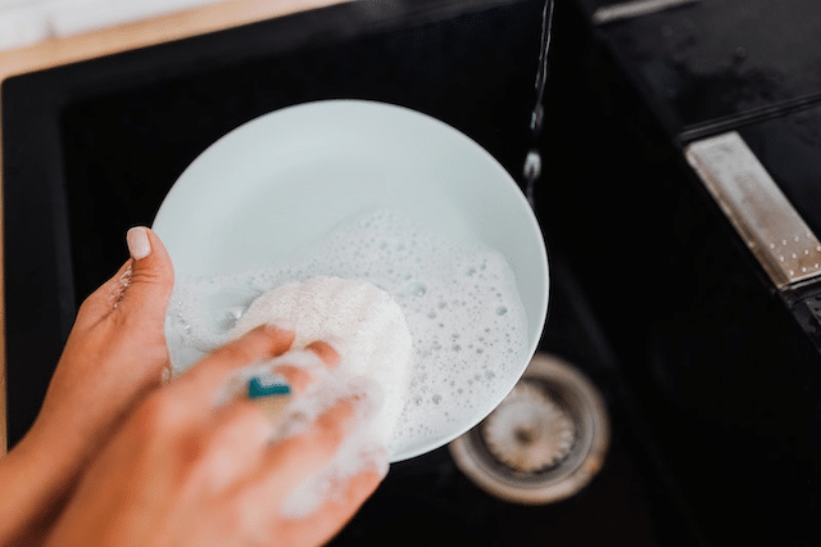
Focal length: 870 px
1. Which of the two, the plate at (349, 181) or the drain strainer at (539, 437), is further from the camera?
the drain strainer
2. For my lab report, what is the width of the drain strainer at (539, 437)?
103 millimeters
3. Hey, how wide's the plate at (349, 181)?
200 millimeters
